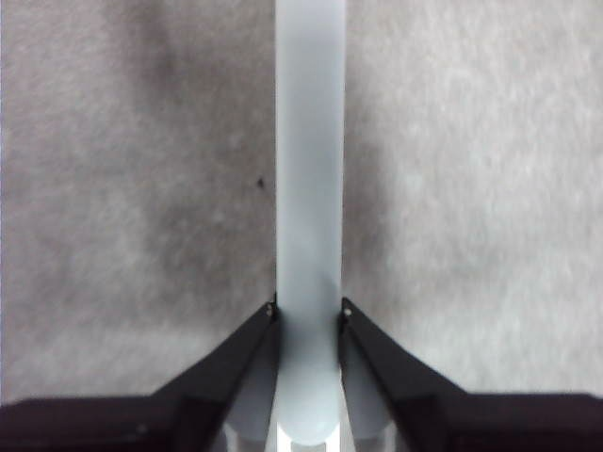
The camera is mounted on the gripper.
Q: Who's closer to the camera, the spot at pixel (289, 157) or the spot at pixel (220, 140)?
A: the spot at pixel (289, 157)
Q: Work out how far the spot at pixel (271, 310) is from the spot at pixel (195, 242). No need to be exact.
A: ~6 cm
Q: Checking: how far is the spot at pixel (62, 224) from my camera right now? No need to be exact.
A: ~16 cm
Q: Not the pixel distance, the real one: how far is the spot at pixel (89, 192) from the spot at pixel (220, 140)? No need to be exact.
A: ~5 cm
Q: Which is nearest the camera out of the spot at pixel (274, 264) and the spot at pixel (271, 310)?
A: the spot at pixel (271, 310)
